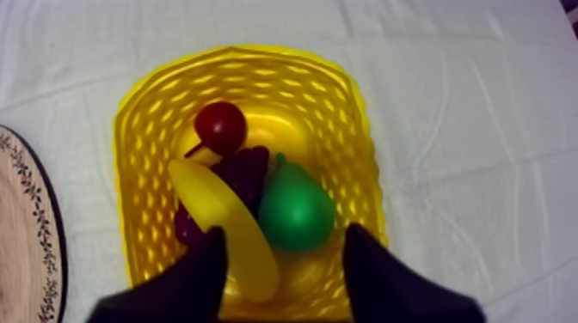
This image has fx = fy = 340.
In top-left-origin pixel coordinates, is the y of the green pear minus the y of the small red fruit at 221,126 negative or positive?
positive
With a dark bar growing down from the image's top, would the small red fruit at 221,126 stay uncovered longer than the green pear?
no
